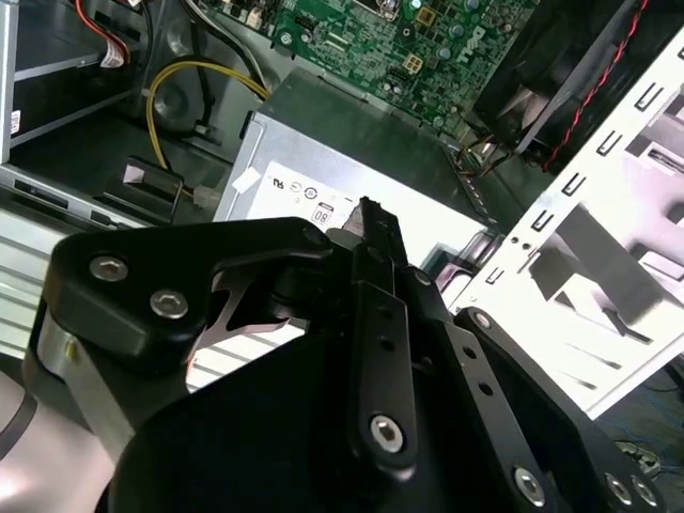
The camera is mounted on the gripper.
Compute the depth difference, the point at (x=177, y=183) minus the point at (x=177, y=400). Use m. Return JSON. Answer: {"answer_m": 0.156}
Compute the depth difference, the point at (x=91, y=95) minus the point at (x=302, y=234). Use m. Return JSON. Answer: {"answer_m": 0.166}
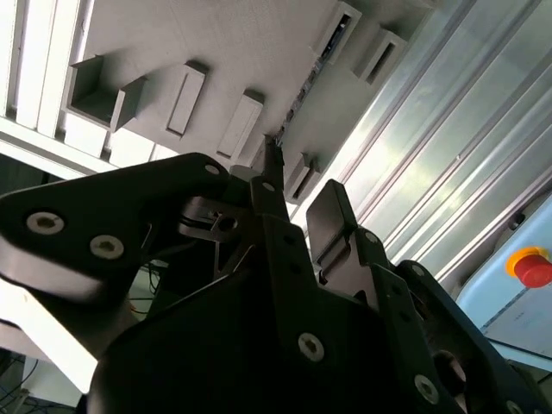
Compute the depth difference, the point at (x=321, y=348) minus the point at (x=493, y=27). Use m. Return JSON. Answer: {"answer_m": -0.175}
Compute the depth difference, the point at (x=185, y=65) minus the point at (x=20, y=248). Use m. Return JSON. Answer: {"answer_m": 0.182}
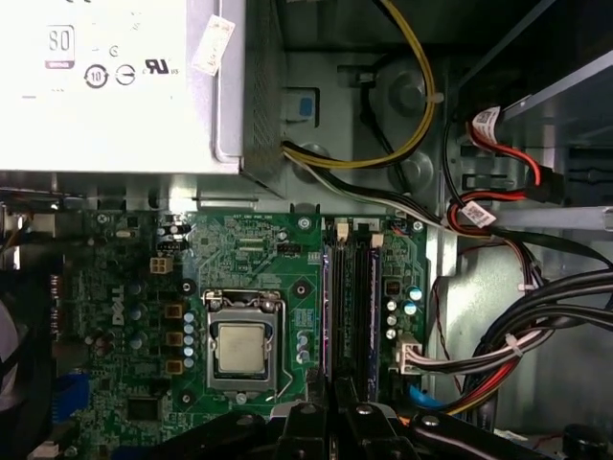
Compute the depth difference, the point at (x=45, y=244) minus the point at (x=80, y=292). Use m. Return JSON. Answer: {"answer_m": -0.033}
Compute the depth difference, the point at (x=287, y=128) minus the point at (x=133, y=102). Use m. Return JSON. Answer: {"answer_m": 0.151}
